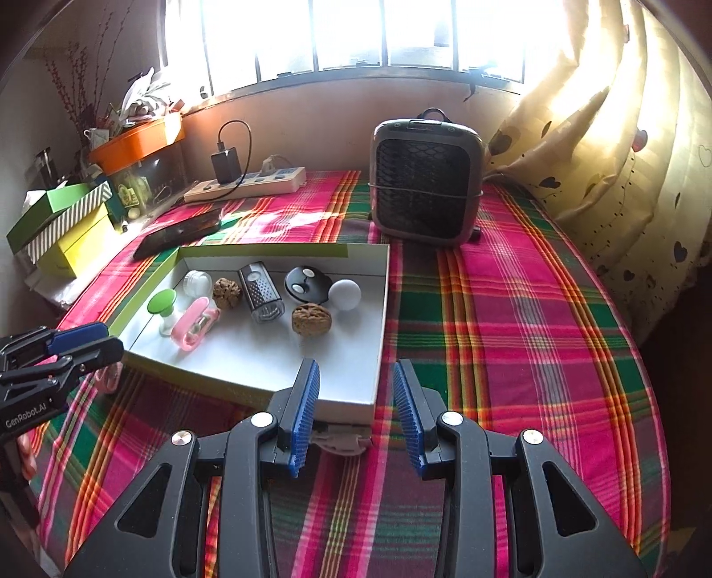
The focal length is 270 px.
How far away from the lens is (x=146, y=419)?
15.2 centimetres

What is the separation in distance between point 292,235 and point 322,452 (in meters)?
0.260

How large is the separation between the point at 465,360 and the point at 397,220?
16.4 cm

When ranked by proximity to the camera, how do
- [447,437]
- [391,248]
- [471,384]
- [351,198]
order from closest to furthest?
1. [447,437]
2. [471,384]
3. [391,248]
4. [351,198]

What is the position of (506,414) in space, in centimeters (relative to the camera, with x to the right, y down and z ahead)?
(10.1, 8.3, 14.9)

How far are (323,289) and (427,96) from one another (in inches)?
17.53

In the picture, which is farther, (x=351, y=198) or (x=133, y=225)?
(x=133, y=225)

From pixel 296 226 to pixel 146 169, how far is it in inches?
18.82

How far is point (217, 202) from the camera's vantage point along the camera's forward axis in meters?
0.465

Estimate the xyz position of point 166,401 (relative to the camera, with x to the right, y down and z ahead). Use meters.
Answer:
(-0.151, 0.088, 0.166)

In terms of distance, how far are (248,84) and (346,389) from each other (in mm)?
661

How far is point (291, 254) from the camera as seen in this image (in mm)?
256

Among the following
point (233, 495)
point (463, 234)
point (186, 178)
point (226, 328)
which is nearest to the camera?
point (233, 495)

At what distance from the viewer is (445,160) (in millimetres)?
229

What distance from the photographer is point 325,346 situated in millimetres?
202

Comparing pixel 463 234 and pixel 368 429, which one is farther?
pixel 463 234

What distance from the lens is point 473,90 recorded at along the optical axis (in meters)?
0.383

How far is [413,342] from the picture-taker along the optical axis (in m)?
0.202

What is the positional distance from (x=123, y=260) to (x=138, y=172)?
0.267 m

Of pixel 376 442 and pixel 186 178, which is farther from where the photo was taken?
pixel 186 178

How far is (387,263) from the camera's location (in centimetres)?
23.1

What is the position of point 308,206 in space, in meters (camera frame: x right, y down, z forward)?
(-0.071, -0.125, 0.396)

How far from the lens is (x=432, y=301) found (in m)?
0.233
